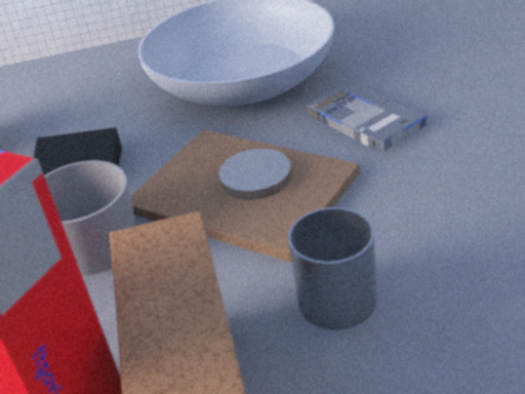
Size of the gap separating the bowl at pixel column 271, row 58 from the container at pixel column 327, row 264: 17.6 cm
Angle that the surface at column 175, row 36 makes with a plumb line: 32°
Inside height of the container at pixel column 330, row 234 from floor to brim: 4.1 cm
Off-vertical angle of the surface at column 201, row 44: 51°
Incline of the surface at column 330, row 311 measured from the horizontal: 89°
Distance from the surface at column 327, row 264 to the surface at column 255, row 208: 11.9 cm
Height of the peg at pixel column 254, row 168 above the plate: 0.8 cm
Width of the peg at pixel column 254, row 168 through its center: 4.9 cm
